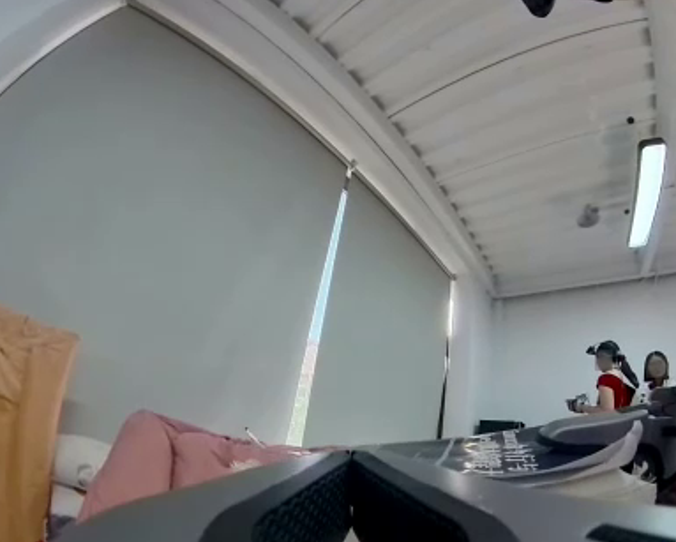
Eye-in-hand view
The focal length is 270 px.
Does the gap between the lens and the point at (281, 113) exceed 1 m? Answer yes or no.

Yes

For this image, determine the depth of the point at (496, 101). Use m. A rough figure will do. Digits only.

1.6

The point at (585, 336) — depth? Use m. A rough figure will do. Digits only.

2.4

